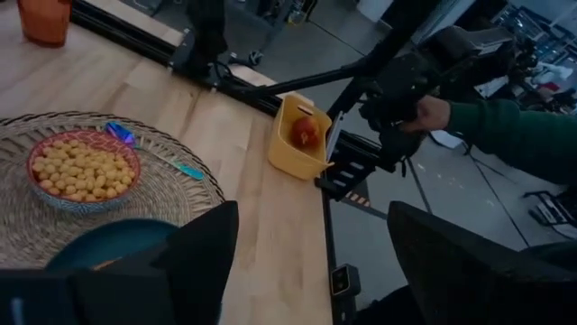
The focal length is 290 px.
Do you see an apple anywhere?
Yes.
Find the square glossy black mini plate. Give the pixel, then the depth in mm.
Not in frame.
